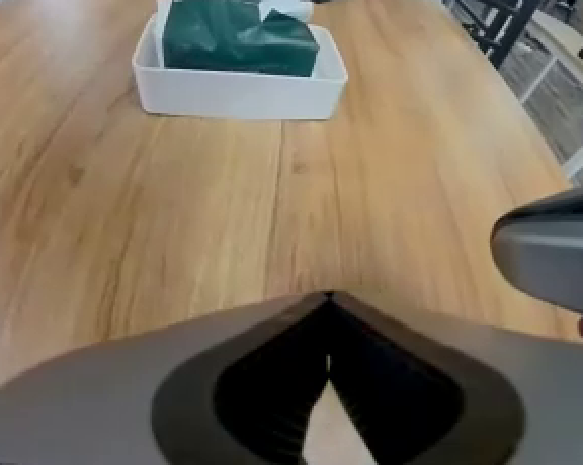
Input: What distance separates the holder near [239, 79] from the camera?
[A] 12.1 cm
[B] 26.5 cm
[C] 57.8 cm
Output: [B] 26.5 cm
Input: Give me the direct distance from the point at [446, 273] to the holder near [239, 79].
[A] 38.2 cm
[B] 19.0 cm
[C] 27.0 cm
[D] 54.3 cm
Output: [C] 27.0 cm
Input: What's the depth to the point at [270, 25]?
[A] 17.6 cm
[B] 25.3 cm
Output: [B] 25.3 cm
